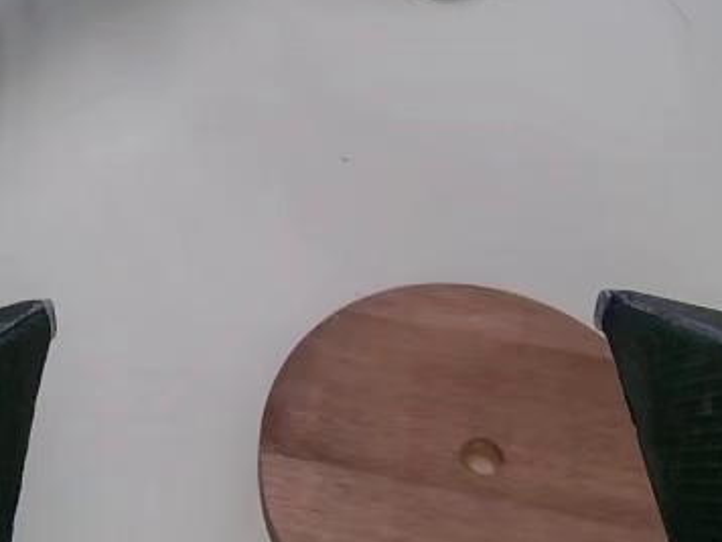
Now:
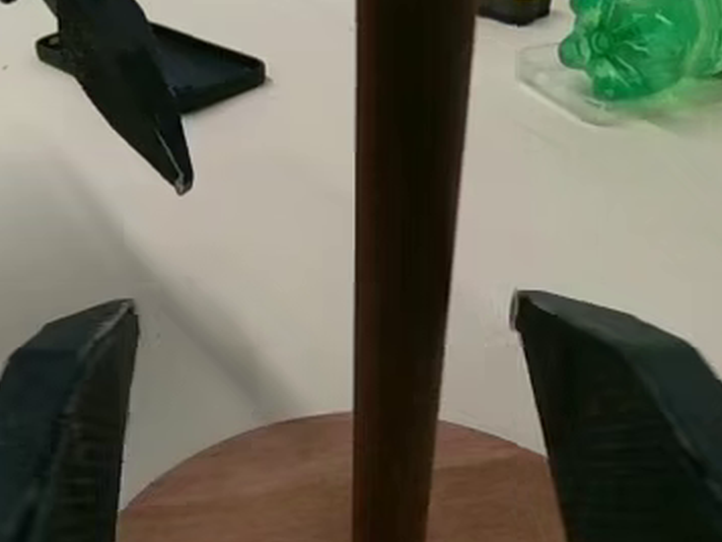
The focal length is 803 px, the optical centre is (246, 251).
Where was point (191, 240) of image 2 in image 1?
[423, 119]
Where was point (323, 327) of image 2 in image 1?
[507, 222]
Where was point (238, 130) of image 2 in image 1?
[484, 26]
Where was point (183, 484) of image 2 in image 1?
[384, 304]
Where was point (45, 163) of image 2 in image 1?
[317, 14]
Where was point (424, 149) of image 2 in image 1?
moved
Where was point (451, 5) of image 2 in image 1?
moved
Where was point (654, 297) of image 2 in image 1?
out of view
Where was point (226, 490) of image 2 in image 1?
[412, 317]
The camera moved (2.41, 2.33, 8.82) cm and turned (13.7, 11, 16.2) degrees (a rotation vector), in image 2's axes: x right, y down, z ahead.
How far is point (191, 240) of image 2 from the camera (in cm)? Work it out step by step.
Match in image 1: (423, 119)
Lens distortion: small
Corrected for the turn = (423, 119) rotated by (-13.7, -11, -16.2) degrees = (250, 290)
Shift in x = 250 - 191 = 59 px
Pixels from centre = 250 - 246 = 4 px
Depth = (focal length * move right - pixels from centre * move ahead) / shift = (803 * 2.41 - 4 * 8.82) / 59 = (1935.23 - 35.28) / 59 = 1899.95 / 59 = 32.2 cm
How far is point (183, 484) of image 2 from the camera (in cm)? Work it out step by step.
Match in image 1: (384, 304)
Lens distortion: small
Corrected for the turn = (384, 304) rotated by (-13.7, -11, -16.2) degrees = (269, 479)
Shift in x = 269 - 183 = 86 px
Pixels from centre = 269 - 246 = 23 px
Depth = (focal length * move right - pixels from centre * move ahead) / shift = (803 * 2.41 - 23 * 8.82) / 86 = (1935.23 - 202.86) / 86 = 1732.37 / 86 = 20.1 cm
